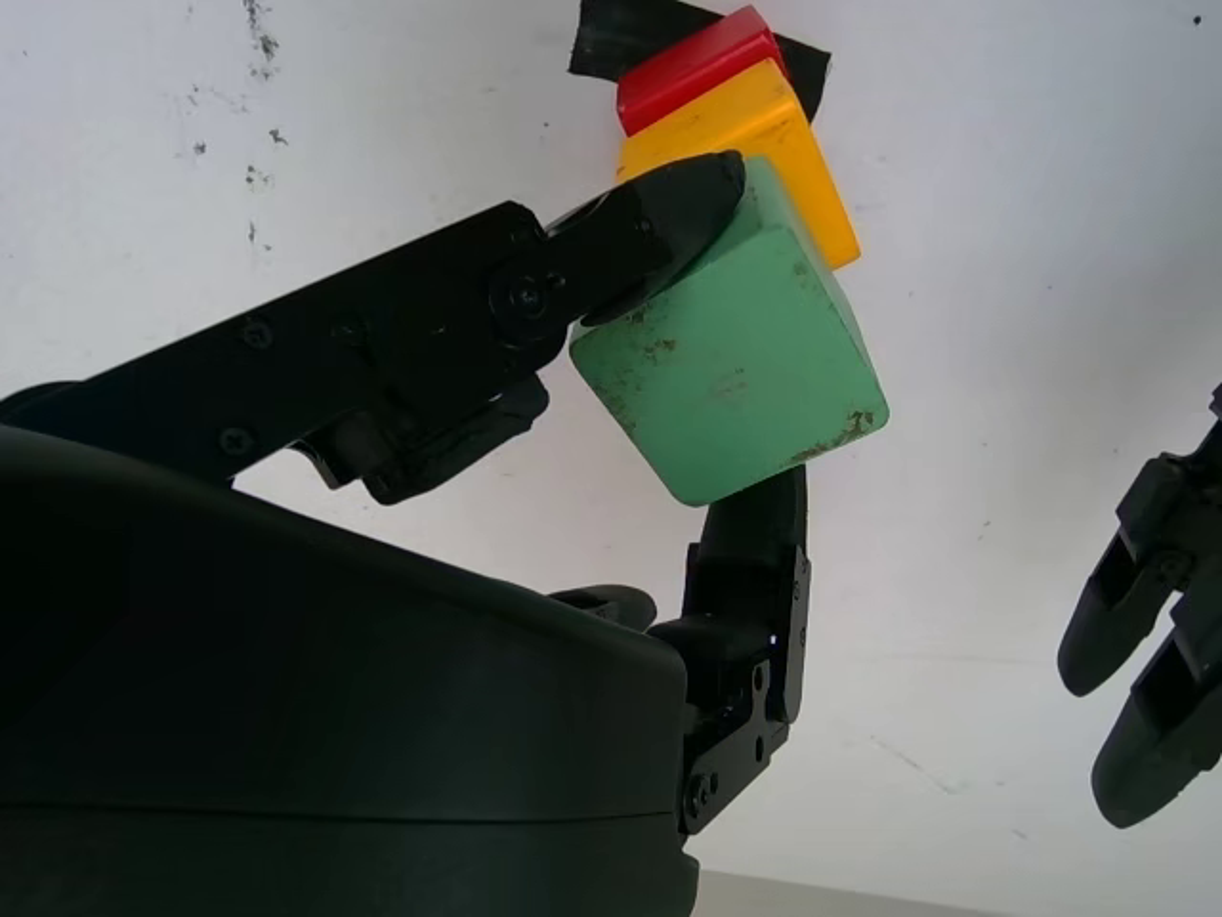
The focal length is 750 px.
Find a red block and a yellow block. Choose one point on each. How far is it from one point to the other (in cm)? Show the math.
Red block: at (736, 42), depth ≈ 21.2 cm
Yellow block: at (753, 115), depth ≈ 17.6 cm
Gap in the image plane ≈ 3.8 cm
Depth gap = 21.2 − 17.6 = 3.6 cm
Straight-line distance = √(gap in the image plane² + depth gap²) = √(3.8² + 3.6²) = 5.2 cm
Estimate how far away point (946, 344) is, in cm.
32.3
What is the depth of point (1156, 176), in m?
0.280
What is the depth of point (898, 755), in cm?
51.3
